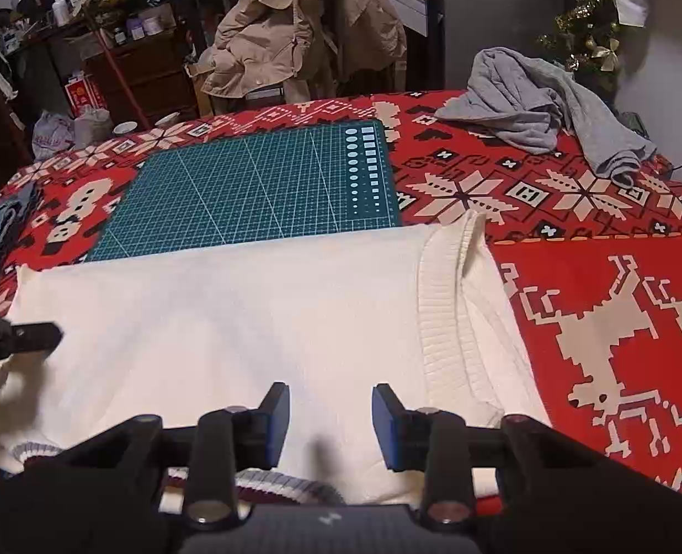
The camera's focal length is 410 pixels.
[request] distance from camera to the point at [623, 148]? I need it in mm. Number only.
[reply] 345
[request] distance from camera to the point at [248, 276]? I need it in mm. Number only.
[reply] 286
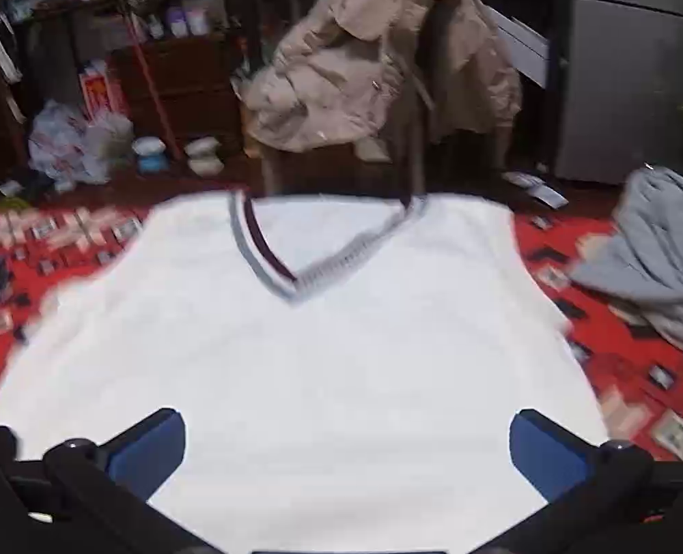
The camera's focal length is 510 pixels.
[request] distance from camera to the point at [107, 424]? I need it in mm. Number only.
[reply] 307
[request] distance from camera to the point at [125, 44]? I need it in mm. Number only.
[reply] 1661
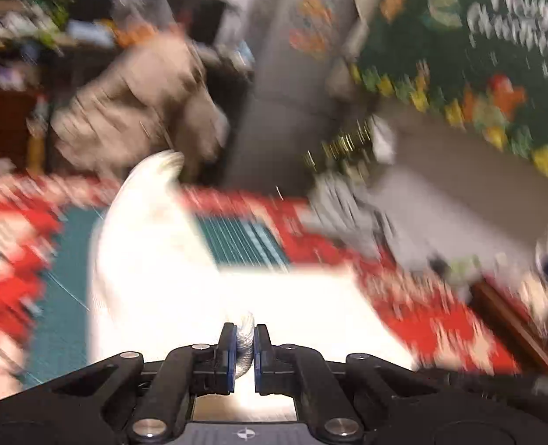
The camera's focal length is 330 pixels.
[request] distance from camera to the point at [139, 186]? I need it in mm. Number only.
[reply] 222
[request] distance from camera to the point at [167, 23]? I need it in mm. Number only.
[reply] 1398
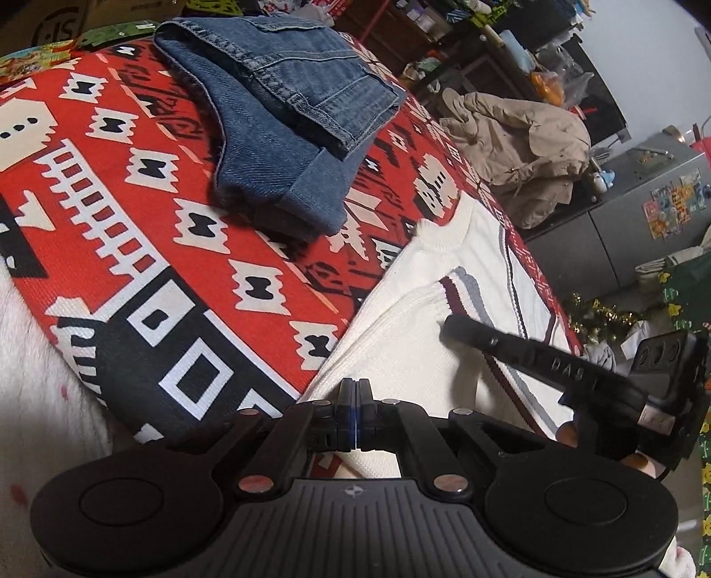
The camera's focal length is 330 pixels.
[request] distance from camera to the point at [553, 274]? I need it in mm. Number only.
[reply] 1560
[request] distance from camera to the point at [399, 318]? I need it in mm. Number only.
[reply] 212
